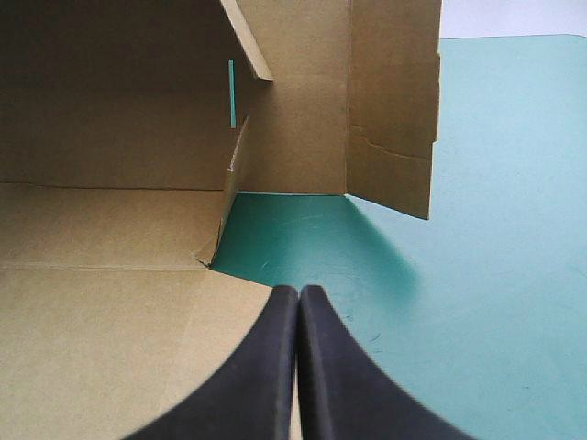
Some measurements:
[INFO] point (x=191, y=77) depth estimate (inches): 14.9
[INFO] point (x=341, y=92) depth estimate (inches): 15.1
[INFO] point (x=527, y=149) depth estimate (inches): 17.6
